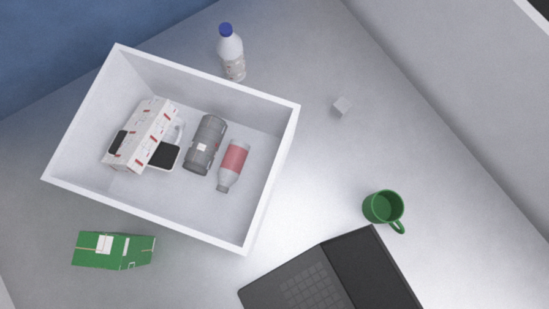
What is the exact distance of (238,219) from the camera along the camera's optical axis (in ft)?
2.552

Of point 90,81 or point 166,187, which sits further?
point 90,81

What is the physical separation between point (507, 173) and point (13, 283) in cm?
121.3

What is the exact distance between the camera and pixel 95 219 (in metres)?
0.775

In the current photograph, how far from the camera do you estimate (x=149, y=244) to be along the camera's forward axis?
2.413 ft

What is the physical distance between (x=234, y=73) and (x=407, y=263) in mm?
634

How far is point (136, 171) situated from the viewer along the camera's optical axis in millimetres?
666

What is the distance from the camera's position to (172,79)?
0.701 meters

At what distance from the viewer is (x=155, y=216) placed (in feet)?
1.852

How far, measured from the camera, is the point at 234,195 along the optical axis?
792 millimetres

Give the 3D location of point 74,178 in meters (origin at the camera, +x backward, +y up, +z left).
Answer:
(-0.651, -0.048, 0.410)

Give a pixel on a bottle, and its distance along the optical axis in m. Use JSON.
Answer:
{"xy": [231, 164], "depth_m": 0.758}

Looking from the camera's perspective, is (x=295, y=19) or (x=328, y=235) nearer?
(x=328, y=235)

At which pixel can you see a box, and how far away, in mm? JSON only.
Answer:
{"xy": [142, 136], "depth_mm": 680}

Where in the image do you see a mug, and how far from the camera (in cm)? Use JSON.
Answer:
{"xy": [384, 209], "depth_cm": 78.9}

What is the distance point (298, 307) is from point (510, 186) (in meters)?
0.614

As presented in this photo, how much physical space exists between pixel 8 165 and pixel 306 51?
83.2cm

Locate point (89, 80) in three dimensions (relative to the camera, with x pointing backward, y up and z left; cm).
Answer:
(-86.7, 20.3, 50.4)

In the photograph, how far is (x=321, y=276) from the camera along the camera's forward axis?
739 millimetres
